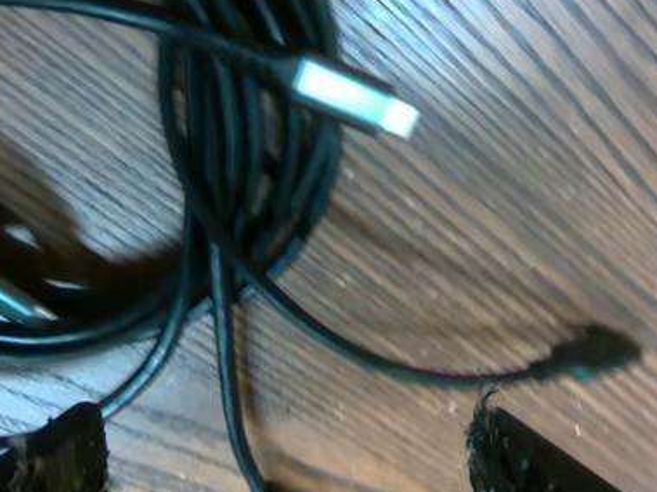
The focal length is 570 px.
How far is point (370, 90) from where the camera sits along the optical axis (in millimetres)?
115

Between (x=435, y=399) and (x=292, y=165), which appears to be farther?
(x=435, y=399)

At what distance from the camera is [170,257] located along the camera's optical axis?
0.140 meters

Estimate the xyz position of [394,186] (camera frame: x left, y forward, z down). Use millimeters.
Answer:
(-16, 140, -15)

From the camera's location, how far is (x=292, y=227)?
13.9 cm

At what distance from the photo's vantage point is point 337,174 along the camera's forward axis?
0.135m

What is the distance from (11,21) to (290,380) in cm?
11.2

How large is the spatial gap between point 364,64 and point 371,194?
3.1 cm

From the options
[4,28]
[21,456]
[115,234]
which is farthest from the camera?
[115,234]

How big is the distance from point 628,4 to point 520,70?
0.027m

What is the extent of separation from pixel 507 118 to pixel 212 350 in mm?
96

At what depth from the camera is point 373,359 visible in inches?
6.18

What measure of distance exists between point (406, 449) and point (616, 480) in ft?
0.240

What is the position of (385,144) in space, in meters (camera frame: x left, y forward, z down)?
(-0.013, 0.136, -0.024)

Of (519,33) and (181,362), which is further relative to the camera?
(181,362)

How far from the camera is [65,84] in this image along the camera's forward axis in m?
0.121

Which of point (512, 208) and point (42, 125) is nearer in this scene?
point (42, 125)

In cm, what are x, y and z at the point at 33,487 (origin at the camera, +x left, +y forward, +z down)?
(3.7, 6.9, 3.0)

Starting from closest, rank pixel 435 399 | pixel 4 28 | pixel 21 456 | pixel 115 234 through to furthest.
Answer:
pixel 21 456, pixel 4 28, pixel 115 234, pixel 435 399

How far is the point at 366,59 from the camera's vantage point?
12.8 centimetres

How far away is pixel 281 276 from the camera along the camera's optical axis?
0.146 meters

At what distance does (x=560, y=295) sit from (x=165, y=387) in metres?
0.112

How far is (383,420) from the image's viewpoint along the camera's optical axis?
0.554ft
